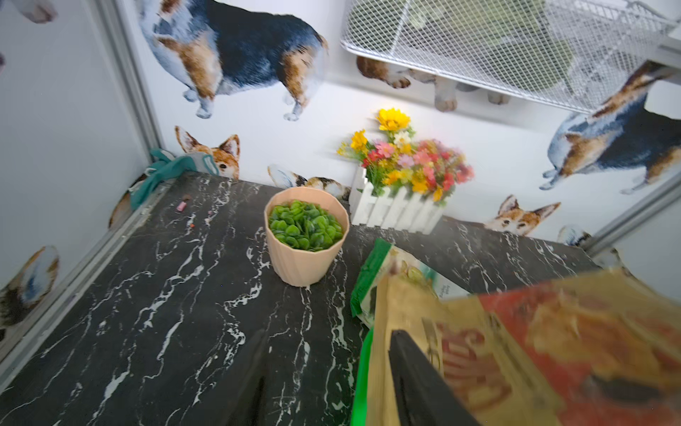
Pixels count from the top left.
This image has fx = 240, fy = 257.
Prompt: How far away from the viewer does the point at (x=125, y=212) sit?
a: 0.51m
b: 1.08m
Response: a

Prompt: Depth estimate for the point at (x=298, y=329), please.
a: 0.75m
b: 1.47m
c: 2.87m
d: 0.38m
Response: d

Prompt: Depth of the point at (x=81, y=288) from the viewer?
a: 0.37m
b: 0.24m
Response: a

Prompt: Which is nearer in depth, the point at (x=260, y=56) or the point at (x=222, y=326)?
a: the point at (x=222, y=326)
b: the point at (x=260, y=56)
Response: a

Prompt: If I'm looking through this camera, how far away is the point at (x=184, y=206)?
a: 0.32m
b: 0.51m
Response: b

